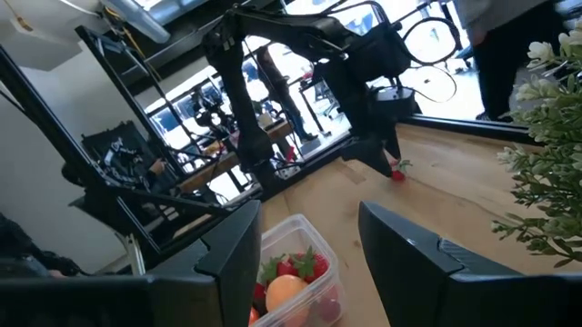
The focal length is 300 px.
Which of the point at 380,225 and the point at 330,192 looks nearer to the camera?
the point at 380,225

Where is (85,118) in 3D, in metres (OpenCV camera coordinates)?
(-2.240, -0.492, 3.230)

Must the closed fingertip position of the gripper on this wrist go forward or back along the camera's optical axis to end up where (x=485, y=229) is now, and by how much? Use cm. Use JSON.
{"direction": "forward", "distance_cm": 21.2}

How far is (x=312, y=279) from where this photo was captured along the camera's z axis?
363 mm

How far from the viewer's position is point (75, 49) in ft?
10.380

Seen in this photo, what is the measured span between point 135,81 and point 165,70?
392 millimetres

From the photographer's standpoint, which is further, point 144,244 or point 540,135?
point 144,244

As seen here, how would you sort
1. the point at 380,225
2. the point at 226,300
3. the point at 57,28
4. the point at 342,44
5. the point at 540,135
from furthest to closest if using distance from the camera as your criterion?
the point at 57,28 > the point at 342,44 > the point at 540,135 > the point at 380,225 > the point at 226,300

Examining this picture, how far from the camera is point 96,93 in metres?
3.216

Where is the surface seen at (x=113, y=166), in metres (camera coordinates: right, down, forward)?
(-1.014, 0.020, 1.693)

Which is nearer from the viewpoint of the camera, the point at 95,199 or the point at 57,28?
the point at 95,199

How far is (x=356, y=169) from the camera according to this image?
0.643m

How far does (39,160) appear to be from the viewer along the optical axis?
265.9 centimetres

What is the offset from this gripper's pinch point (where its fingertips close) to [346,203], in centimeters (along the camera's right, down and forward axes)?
(9.3, 5.5, 42.4)

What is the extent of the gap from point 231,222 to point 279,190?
0.685 meters

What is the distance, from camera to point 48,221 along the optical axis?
2.734m

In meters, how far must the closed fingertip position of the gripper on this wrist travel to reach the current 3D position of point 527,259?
0.269

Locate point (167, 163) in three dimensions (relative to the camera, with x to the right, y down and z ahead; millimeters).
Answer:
(-796, -1, 1935)

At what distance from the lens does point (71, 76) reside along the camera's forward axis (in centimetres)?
314.6

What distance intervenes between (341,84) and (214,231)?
41.6 cm

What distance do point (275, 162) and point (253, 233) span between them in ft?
2.287

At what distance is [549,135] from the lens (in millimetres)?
138

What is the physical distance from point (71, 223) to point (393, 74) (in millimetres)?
3315

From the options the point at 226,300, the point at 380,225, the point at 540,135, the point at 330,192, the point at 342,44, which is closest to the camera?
the point at 226,300

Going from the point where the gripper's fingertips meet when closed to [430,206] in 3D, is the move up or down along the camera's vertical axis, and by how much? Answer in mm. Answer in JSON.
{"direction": "down", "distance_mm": 41}

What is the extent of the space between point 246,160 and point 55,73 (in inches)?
137.05

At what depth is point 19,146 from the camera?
2.613 meters
